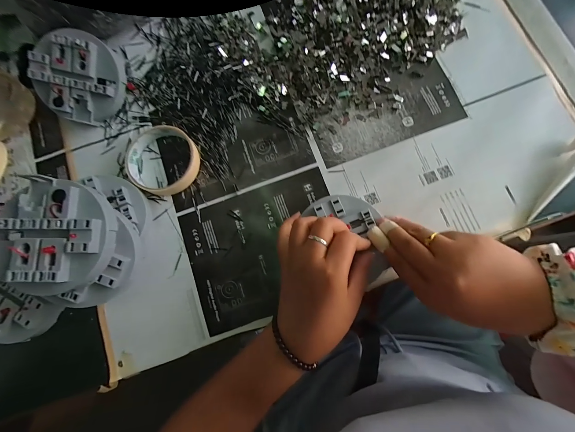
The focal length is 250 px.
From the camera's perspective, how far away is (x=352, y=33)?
31.0cm

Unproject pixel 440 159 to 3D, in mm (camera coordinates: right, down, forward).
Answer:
(181, -66, 295)

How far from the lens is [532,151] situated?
11.34 inches

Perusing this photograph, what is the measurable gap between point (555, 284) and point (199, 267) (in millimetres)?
317

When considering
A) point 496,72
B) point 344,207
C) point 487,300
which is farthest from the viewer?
point 496,72

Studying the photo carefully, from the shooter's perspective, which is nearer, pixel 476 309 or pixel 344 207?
pixel 476 309

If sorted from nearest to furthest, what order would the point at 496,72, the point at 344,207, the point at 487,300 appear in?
the point at 487,300, the point at 344,207, the point at 496,72

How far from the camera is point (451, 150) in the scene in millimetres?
295

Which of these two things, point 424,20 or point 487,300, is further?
point 424,20

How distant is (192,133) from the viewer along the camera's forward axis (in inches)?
12.23

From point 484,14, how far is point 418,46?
99 mm

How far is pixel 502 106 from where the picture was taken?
30.0 cm

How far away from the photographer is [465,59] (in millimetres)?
311

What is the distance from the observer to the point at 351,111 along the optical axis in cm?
31.1

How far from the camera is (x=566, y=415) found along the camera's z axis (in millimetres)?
166

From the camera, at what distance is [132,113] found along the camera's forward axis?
0.33 meters

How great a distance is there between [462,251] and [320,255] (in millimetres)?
110

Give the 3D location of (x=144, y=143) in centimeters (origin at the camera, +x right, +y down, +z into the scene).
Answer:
(-17.9, -9.1, 31.2)

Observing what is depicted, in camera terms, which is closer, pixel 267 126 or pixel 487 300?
pixel 487 300

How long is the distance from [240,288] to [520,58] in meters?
0.44

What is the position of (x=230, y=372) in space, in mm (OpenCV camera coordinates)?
(-58, 159, 252)

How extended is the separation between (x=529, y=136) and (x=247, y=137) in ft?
1.10

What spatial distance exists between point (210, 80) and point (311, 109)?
0.444 feet
